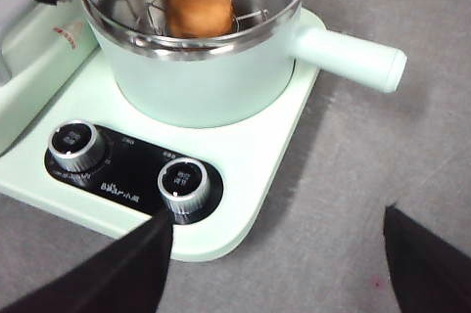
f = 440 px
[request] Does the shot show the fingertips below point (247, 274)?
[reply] no
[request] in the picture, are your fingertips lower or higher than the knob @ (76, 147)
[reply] lower
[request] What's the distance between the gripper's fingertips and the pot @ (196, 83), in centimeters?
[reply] about 19.1 centimeters
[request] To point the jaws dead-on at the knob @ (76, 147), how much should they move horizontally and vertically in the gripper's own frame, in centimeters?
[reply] left: 13.9 centimeters / down: 5.9 centimeters
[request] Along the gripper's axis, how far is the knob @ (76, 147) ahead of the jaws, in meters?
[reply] about 0.175 meters
